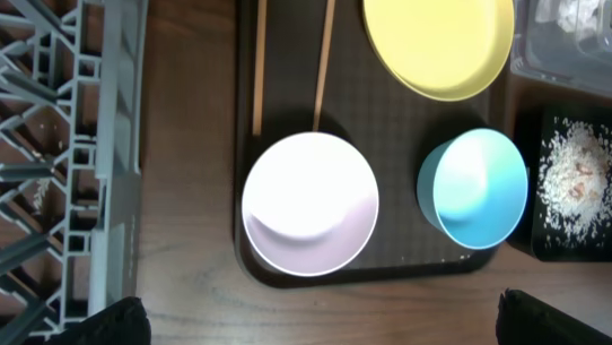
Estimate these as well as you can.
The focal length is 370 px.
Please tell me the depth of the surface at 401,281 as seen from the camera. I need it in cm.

About 38.6 centimetres

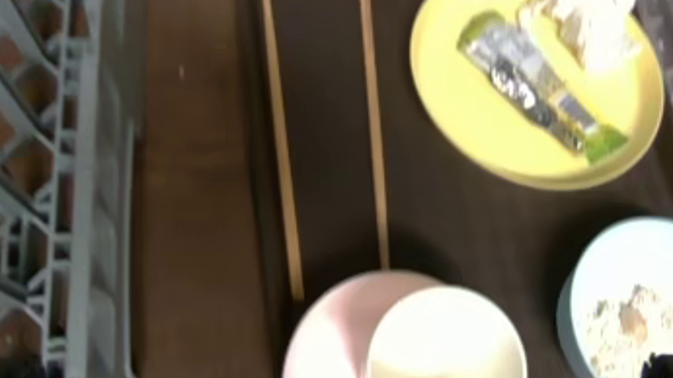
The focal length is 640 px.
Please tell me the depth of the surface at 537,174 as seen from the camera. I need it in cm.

About 42.8 centimetres

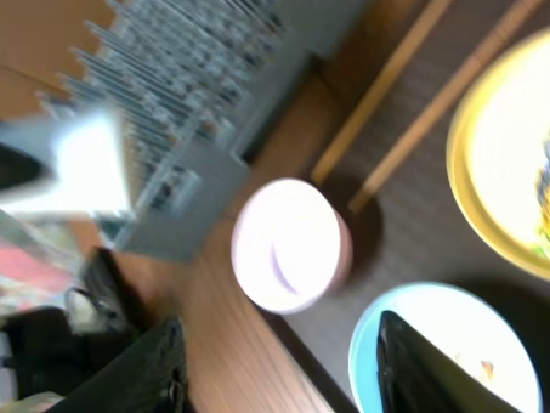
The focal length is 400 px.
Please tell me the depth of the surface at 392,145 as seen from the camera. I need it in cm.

About 36.8 centimetres

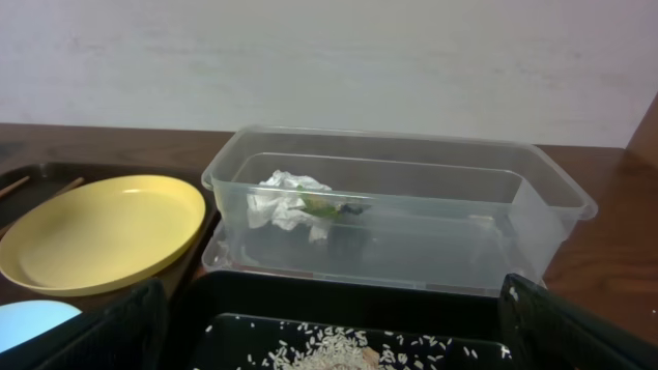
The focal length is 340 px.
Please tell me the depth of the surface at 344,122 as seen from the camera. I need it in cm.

About 59.6 centimetres

